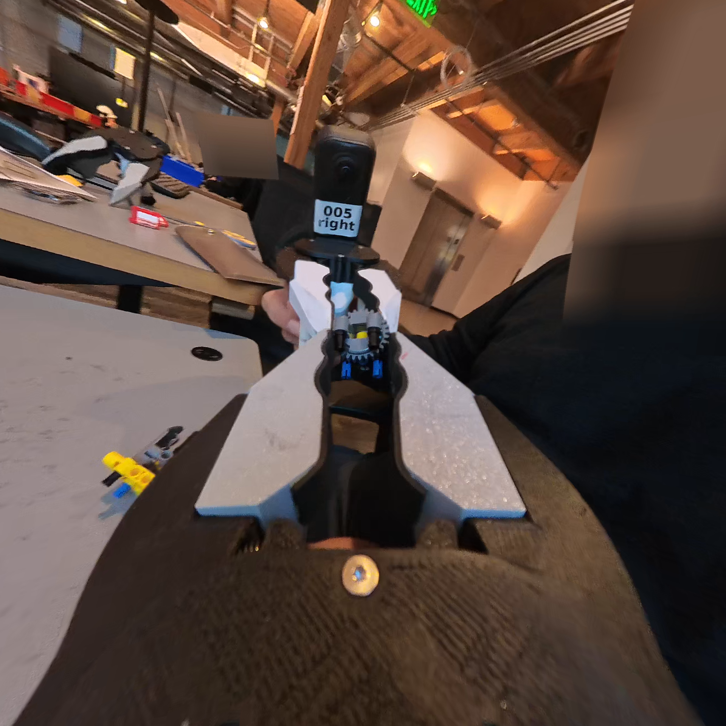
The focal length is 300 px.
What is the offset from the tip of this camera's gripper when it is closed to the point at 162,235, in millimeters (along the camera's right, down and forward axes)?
(-300, -176, 303)

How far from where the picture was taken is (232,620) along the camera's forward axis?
0.147 feet

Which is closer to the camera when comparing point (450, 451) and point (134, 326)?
point (450, 451)

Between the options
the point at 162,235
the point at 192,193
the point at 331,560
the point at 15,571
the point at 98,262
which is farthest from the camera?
the point at 192,193

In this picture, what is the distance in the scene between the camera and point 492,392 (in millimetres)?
306

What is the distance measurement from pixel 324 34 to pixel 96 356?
387.5 cm

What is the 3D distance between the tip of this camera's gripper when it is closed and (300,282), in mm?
66

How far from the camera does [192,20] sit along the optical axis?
4652mm

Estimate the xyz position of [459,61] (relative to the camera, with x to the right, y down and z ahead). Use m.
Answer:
(1.036, -3.233, 3.266)

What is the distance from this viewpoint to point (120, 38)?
4383mm

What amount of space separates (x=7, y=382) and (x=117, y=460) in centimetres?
14.0

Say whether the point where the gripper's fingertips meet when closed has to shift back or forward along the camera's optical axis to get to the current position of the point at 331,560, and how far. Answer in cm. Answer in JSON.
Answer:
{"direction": "back", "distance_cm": 10.1}

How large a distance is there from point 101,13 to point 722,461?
24.372ft

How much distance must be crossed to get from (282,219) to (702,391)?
116.7cm

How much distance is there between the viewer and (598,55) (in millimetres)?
2941

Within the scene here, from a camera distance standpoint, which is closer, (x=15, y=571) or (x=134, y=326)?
(x=15, y=571)

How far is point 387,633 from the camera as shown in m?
0.044

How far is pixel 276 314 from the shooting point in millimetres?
244

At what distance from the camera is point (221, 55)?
4937mm

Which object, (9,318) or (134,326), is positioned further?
(134,326)

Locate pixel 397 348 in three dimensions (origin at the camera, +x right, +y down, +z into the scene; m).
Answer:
(0.014, -0.005, 0.118)

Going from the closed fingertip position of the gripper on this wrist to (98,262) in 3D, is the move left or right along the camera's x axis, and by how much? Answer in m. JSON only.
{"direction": "left", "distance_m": 0.304}

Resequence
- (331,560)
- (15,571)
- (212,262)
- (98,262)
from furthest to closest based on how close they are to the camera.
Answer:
(212,262) > (98,262) > (15,571) > (331,560)

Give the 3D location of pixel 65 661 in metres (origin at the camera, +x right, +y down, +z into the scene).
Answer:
(-0.043, 0.043, 0.044)

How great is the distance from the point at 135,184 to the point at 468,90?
446.2cm

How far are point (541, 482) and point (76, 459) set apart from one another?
0.259m

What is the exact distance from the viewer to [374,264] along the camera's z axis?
0.830ft
